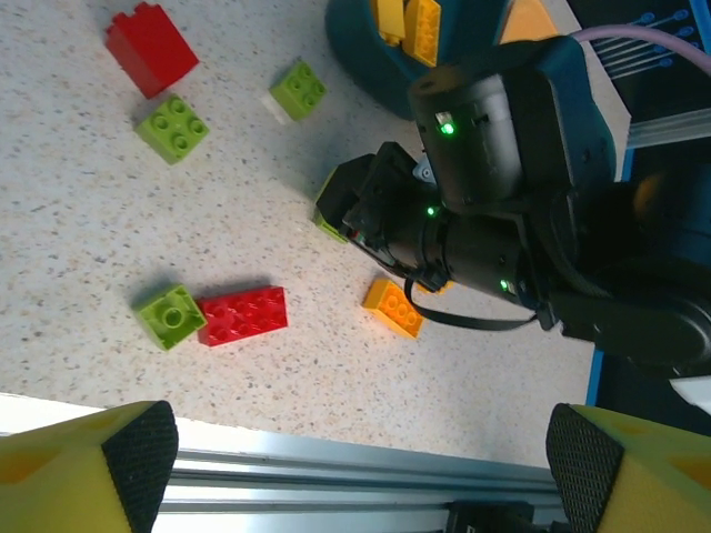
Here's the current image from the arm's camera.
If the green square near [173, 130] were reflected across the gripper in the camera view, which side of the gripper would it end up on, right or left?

Right

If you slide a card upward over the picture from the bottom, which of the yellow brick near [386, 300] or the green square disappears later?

The green square

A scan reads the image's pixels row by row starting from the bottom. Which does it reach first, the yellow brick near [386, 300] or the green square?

The yellow brick

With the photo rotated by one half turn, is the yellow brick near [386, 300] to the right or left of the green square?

Left

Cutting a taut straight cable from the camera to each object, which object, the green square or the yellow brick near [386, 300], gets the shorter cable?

The green square

